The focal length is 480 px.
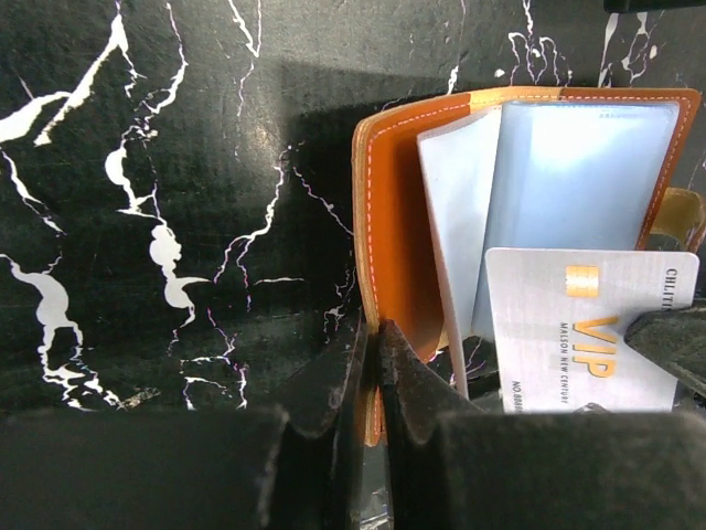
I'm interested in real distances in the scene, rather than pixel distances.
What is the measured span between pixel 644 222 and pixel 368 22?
124 millimetres

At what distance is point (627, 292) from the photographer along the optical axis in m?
0.127

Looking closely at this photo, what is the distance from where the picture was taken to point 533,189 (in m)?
0.161

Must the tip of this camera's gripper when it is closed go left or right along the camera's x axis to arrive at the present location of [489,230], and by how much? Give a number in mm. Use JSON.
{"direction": "right", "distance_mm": 44}

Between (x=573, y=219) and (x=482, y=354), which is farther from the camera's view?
(x=482, y=354)

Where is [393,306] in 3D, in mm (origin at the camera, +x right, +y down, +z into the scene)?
(12, 12, 140)

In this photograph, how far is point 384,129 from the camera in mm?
113

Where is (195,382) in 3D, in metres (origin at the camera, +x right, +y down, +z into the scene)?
(-0.055, 0.041, 0.169)

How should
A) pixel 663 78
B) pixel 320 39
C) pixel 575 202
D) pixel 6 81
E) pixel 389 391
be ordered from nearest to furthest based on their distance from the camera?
pixel 389 391 < pixel 6 81 < pixel 320 39 < pixel 575 202 < pixel 663 78

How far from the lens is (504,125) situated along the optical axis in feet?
0.508

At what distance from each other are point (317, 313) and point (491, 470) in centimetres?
14.6

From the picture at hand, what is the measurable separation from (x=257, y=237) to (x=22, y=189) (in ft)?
0.202

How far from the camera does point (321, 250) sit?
0.164 metres

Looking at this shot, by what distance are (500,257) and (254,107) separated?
82mm

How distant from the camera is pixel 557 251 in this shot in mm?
129

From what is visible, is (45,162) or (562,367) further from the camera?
(562,367)

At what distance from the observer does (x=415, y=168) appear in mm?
130

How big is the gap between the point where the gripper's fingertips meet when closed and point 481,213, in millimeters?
56

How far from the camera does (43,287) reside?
0.446ft

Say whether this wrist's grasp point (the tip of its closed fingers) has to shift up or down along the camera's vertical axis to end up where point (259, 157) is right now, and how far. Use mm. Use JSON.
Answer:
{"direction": "up", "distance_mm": 51}

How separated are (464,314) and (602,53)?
0.108m

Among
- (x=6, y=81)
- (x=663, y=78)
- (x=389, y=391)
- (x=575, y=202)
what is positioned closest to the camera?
(x=389, y=391)

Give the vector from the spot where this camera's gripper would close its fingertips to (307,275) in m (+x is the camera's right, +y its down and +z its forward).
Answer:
(-0.021, -0.016, 0.017)

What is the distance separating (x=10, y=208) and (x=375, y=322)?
9.8 centimetres

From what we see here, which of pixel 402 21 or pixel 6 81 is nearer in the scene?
pixel 6 81

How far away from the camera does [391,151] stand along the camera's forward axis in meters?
0.118

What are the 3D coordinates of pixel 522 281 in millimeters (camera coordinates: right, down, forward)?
(50, 5, 139)
